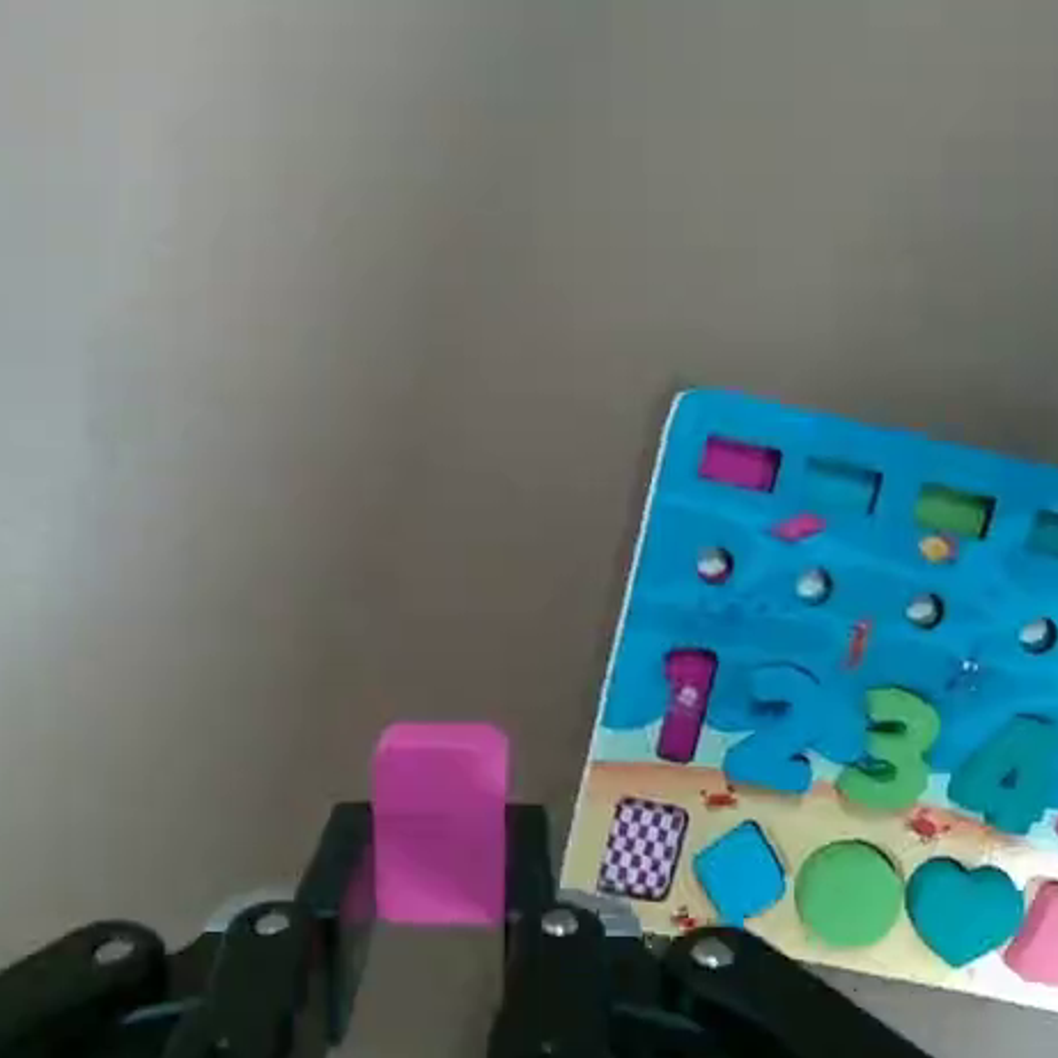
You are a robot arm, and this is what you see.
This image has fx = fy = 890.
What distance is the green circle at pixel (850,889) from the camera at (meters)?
0.294
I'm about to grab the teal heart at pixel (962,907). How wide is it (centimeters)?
3.4
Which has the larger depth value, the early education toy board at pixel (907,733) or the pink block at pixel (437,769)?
early education toy board
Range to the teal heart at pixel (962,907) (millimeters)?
295
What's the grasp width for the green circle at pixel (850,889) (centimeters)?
3.6
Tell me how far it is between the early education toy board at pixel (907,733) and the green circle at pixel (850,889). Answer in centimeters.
5.6
